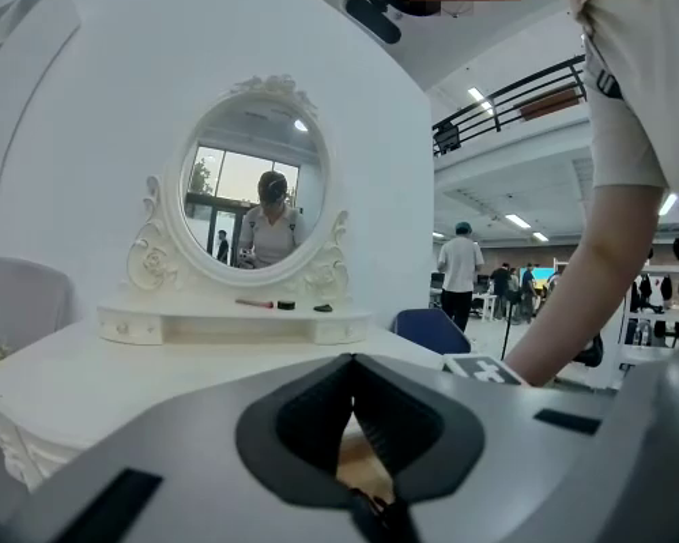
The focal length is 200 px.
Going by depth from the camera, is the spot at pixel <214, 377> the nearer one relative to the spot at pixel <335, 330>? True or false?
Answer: True
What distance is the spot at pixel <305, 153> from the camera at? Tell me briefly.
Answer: The spot at pixel <305, 153> sits 0.625 meters from the camera.
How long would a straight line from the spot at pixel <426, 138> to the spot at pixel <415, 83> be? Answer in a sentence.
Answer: As the crow flies, the spot at pixel <426, 138> to the spot at pixel <415, 83> is 0.382 meters.
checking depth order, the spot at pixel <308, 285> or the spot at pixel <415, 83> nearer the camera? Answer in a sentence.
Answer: Measured from the camera, the closer of the spot at pixel <308, 285> and the spot at pixel <415, 83> is the spot at pixel <308, 285>.
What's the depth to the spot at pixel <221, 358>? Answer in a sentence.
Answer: From where the picture was taken, the spot at pixel <221, 358> is about 0.422 meters away.
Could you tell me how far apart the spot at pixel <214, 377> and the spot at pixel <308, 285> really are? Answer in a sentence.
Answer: The real-world distance between the spot at pixel <214, 377> and the spot at pixel <308, 285> is approximately 0.364 meters.
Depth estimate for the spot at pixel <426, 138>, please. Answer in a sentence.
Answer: The spot at pixel <426, 138> appears at a camera distance of 0.912 meters.
